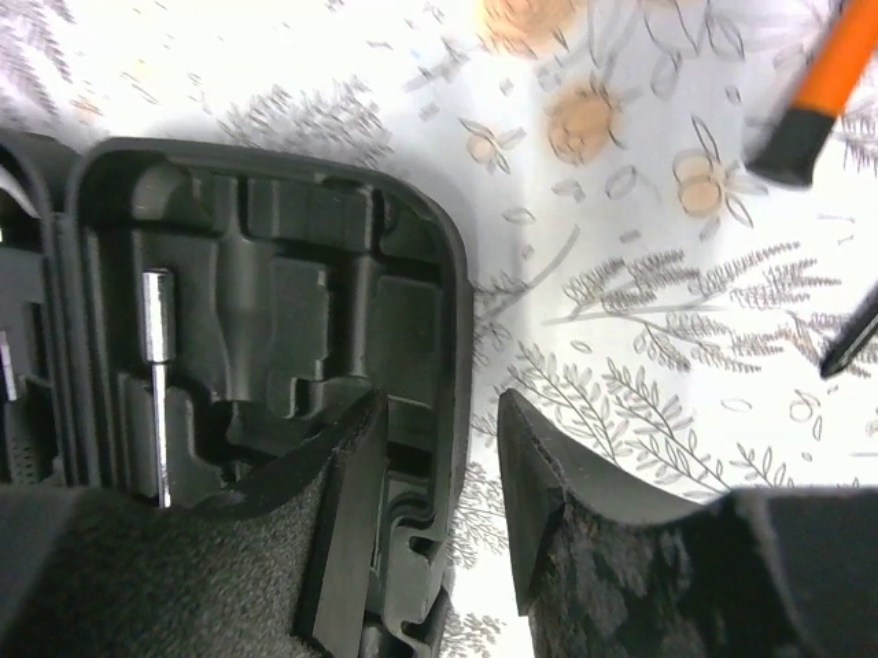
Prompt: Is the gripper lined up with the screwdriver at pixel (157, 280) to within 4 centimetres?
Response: No.

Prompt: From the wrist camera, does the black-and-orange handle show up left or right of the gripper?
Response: Right.

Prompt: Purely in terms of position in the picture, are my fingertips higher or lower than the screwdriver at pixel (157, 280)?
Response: Lower.

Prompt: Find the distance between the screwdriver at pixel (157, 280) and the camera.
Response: 17.1 centimetres.

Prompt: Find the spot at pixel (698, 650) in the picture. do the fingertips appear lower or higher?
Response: Higher.

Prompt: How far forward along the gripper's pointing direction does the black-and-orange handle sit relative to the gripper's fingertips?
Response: 3.4 centimetres.

